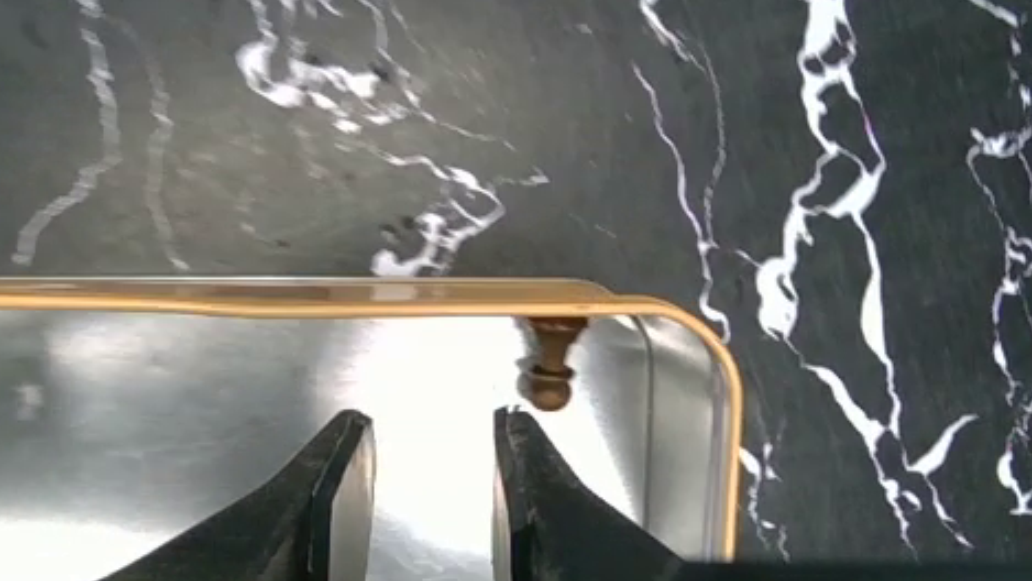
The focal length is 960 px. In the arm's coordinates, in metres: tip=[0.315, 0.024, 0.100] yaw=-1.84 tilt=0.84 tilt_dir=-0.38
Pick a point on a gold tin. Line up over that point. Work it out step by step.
Gold tin: at (203, 304)
Spot straight below the gripper: (397, 379)
Error right in the picture: about -0.037 m
Error up in the picture: about 0.019 m
Picture right, in the arm's axes = (cos(yaw), sin(yaw)) = (cos(-1.84), sin(-1.84)) = (-0.266, -0.964)
Picture up, in the arm's axes = (-sin(yaw), cos(yaw)) = (0.964, -0.266)
Move = error right * picture right + error up * picture up = -0.037 * (-0.266, -0.964) + 0.019 * (0.964, -0.266) = (0.028, 0.031) m
New position = tip + move = (0.315, 0.024) + (0.028, 0.031) = (0.343, 0.055) m
Length of the move = sqrt(0.028^2 + 0.031^2) = 0.042 m
Lined up before moving (within 0.02 m)? 0.042 >= 0.02, so no
